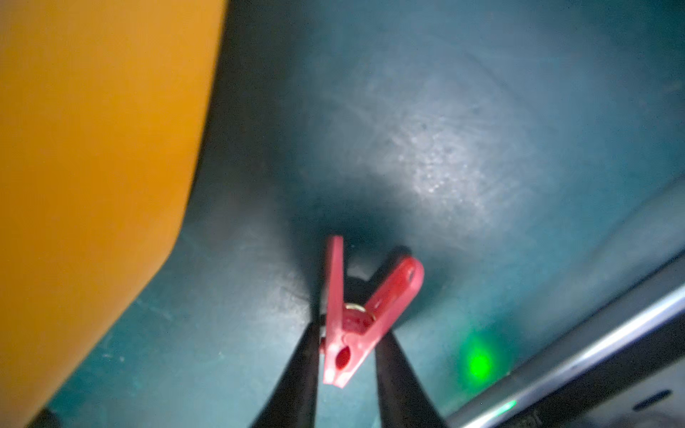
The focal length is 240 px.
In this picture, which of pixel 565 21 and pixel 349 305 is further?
pixel 349 305

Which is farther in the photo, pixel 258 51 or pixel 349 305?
pixel 349 305

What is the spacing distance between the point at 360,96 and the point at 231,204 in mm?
52

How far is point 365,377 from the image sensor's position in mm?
114

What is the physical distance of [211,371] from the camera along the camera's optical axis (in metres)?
0.110

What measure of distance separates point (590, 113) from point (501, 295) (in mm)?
66

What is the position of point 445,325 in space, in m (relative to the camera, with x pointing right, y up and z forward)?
(0.044, -0.049, 0.103)

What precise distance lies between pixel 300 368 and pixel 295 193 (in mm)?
49

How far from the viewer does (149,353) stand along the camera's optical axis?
0.105 meters

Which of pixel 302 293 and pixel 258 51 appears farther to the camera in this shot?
pixel 302 293

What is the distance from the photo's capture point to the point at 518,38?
0.063 metres

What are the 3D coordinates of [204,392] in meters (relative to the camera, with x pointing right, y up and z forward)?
(-0.066, -0.085, 0.115)

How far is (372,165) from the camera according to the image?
3.00 inches

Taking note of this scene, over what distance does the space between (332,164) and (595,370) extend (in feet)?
0.482

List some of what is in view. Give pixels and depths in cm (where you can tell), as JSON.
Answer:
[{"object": "red peg", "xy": [355, 318], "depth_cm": 8.7}, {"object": "yellow tray", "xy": [93, 148]}]

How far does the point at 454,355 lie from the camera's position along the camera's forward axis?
110 millimetres

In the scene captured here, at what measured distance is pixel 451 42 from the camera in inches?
2.48

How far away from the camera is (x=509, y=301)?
9.9 cm
